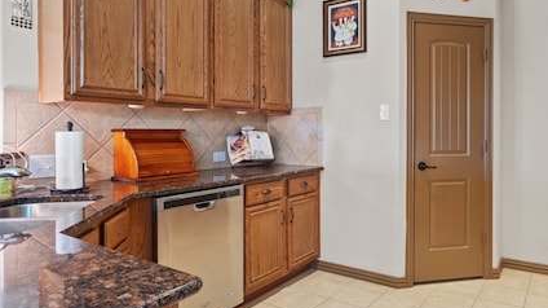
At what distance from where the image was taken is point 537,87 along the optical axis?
9.32 feet

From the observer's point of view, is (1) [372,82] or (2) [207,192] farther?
(1) [372,82]

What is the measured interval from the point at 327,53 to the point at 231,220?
1.57 meters

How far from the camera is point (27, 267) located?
3.27 feet

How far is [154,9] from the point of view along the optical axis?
242cm

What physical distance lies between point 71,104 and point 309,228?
1.89 m

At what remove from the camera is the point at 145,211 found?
217cm

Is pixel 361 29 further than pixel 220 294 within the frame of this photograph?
Yes

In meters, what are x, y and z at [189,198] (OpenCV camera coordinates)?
(-0.46, 0.25, 2.30)

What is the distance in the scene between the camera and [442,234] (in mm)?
2897

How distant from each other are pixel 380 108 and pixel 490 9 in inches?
46.1

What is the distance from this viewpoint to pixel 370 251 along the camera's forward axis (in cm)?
303

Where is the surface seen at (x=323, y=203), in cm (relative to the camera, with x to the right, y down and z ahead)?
(44, 42, 329)

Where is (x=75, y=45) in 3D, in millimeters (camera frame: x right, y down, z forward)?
(-1013, -568, 2129)

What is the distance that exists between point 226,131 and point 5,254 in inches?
90.5

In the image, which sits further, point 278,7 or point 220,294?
point 278,7

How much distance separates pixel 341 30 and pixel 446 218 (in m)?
1.72

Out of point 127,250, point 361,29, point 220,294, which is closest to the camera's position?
point 127,250

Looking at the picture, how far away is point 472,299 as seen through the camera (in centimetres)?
261

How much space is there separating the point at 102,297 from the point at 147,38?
1.92m

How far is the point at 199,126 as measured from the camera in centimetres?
314

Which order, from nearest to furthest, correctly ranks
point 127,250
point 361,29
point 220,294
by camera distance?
point 127,250, point 220,294, point 361,29

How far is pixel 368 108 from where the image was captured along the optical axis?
295 cm
